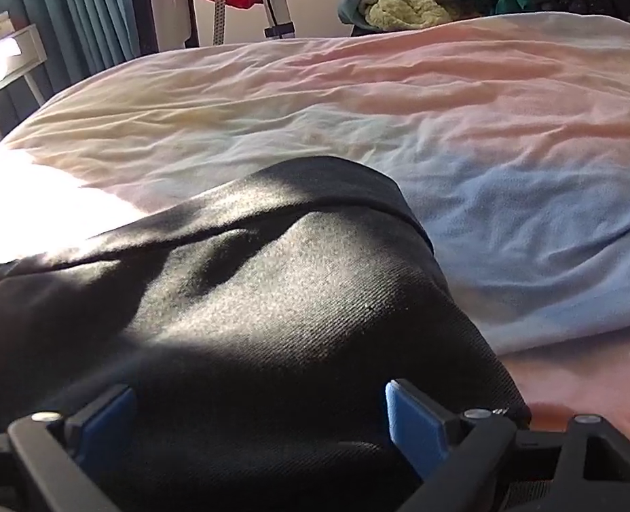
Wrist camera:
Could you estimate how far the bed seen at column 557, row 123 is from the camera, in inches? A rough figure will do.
16 inches
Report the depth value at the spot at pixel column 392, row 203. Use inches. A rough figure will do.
10 inches
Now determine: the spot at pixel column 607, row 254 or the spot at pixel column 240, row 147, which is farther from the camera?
the spot at pixel column 240, row 147
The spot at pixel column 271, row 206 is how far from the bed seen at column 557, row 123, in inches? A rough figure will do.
12 inches
